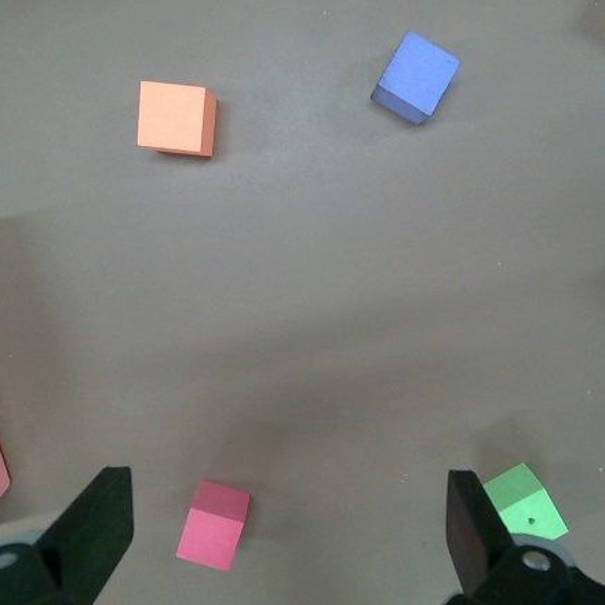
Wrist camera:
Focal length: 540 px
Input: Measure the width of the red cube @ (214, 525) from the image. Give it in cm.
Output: Maybe 5.9 centimeters.
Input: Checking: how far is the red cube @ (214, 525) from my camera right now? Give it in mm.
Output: 554 millimeters from the camera.
